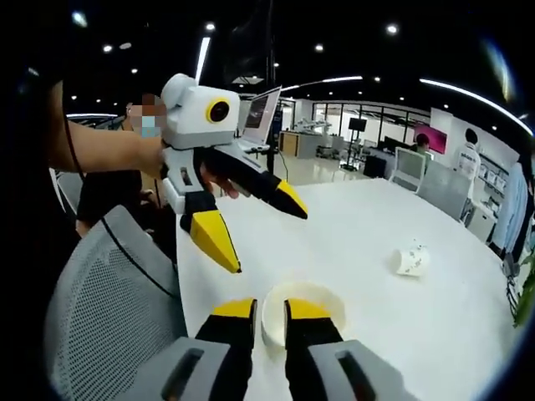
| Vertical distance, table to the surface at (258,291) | 0 centimetres |
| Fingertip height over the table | 14 centimetres |
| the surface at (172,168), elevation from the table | 21 centimetres |
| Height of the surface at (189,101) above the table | 27 centimetres |
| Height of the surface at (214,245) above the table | 17 centimetres |
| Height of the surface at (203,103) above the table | 27 centimetres |
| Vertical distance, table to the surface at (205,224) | 18 centimetres |
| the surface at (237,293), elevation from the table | 0 centimetres |
